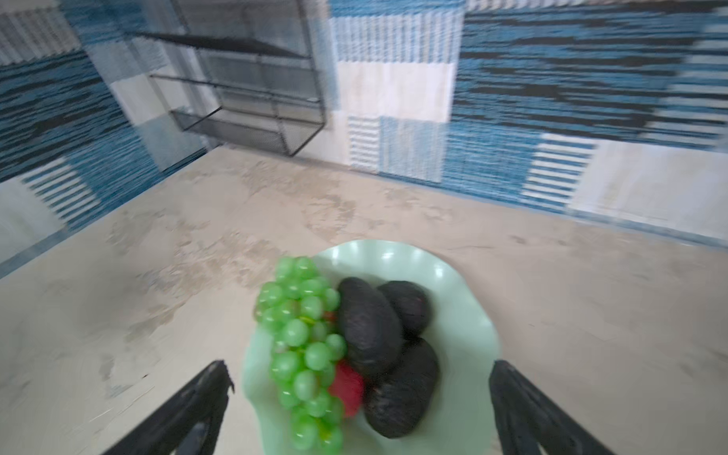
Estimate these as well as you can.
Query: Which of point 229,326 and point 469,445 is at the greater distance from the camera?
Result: point 229,326
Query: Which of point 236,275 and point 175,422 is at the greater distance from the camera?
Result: point 236,275
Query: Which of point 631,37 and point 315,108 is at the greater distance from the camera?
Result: point 315,108
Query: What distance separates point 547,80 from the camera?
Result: 368mm
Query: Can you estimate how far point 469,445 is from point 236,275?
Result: 338mm
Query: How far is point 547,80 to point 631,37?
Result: 82mm
